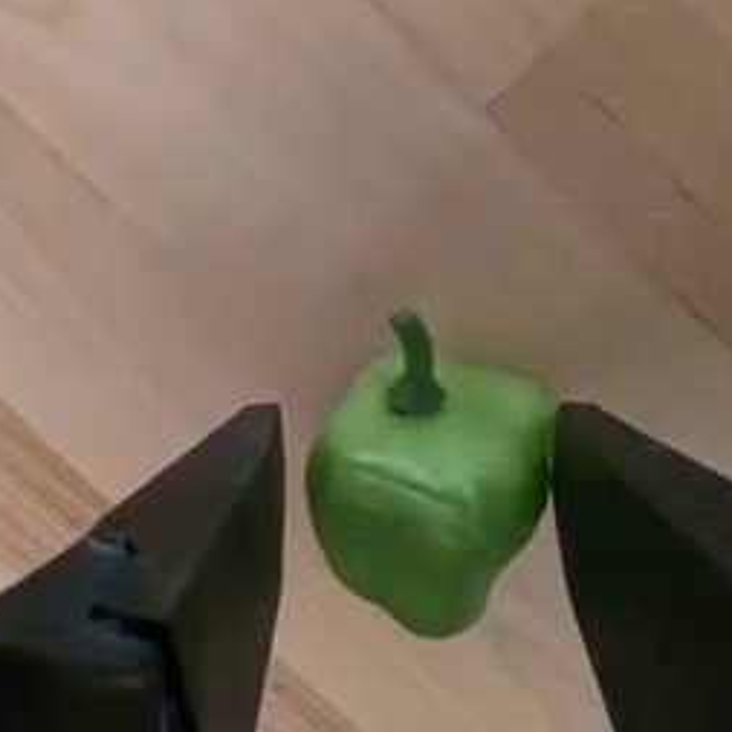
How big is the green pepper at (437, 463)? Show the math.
Physical size ~ 3.1 cm
Edges: (355, 593), (497, 371)
Size in the image = sqrt((497 - 355)**2 + (593 - 371)**2) = 264 px
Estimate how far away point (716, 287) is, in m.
0.109
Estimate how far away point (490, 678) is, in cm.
14.7
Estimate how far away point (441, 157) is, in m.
0.116
